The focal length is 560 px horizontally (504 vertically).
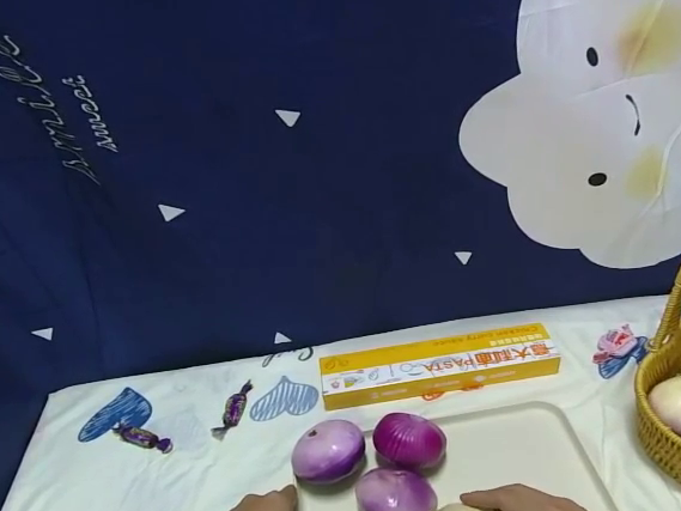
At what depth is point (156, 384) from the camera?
726 millimetres

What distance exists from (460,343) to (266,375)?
24.8cm

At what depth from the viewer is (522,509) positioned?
1.355 feet

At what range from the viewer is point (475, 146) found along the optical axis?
0.567 meters

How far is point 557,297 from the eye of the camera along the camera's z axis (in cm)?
72.8

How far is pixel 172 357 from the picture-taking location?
2.422 feet

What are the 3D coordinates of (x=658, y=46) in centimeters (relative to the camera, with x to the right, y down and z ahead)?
(29.7, -21.5, 53.8)

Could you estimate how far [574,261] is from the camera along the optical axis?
682mm

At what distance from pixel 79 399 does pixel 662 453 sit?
675 millimetres

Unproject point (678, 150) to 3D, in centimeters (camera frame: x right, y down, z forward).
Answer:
(36.4, -12.4, 60.7)

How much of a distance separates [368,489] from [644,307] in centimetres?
48.7

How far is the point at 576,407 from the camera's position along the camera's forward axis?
0.587 meters

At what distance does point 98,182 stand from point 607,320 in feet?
2.050

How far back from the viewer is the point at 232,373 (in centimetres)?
71.9

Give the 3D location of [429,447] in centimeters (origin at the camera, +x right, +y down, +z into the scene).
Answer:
(8.8, 21.0, 52.9)

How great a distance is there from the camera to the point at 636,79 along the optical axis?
0.558 meters
